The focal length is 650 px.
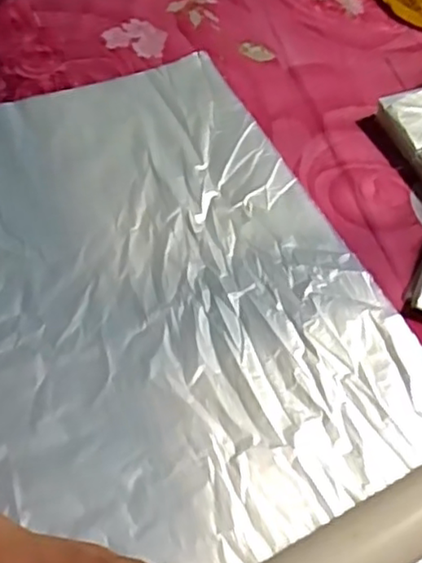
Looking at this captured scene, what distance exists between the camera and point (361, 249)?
0.51 m

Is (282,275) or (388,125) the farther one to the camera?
(388,125)

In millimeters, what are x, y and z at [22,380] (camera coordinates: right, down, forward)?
(-120, 62, 421)

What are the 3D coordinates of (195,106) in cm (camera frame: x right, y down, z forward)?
(-1.3, -15.3, 55.7)

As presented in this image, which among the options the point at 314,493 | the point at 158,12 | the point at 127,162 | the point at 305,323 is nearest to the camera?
the point at 314,493

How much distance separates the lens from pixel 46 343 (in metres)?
0.44

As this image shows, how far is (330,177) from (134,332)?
21.9 cm

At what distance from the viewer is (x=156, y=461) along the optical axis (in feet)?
1.34

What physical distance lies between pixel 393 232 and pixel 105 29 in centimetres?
32.2

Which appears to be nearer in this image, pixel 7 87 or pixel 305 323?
pixel 305 323

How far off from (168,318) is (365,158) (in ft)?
0.78

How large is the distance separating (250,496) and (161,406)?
0.08 metres

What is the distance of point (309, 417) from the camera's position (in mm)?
437

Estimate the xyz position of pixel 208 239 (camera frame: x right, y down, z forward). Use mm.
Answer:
(-2, -33, 497)

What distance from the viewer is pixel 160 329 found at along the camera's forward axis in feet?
1.49

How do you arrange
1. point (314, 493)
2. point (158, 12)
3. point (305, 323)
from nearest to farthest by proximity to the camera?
1. point (314, 493)
2. point (305, 323)
3. point (158, 12)

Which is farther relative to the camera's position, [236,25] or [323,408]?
[236,25]

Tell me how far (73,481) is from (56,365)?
0.07 metres

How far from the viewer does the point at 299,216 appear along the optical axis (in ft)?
1.69

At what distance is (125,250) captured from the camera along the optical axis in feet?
1.57

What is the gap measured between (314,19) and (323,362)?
0.37 m

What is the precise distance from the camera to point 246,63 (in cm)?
60.2

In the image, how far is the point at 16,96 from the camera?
545 mm
